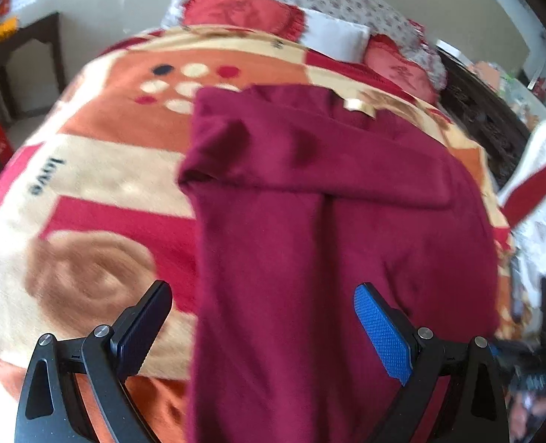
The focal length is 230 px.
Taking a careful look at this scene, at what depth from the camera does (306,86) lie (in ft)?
0.93

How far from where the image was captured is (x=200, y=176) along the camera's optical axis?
19.2 cm

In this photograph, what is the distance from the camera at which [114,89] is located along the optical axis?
241 millimetres

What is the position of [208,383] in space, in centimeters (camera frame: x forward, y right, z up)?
(11.5, -4.0, -10.3)

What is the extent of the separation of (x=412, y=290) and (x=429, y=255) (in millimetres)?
55

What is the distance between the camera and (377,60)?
0.71 m

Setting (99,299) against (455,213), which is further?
(455,213)

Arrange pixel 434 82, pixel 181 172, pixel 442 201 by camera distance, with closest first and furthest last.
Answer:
pixel 181 172, pixel 442 201, pixel 434 82

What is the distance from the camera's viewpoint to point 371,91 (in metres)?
0.34

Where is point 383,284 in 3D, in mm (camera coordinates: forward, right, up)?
(173, 94, -53)

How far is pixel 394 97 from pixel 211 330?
0.50m

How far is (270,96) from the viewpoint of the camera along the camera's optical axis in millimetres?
275

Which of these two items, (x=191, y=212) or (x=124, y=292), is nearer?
(x=124, y=292)

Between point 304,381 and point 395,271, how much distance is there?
0.421 feet

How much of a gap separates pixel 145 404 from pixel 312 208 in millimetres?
208

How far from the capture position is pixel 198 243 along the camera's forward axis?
0.17 meters

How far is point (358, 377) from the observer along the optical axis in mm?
137
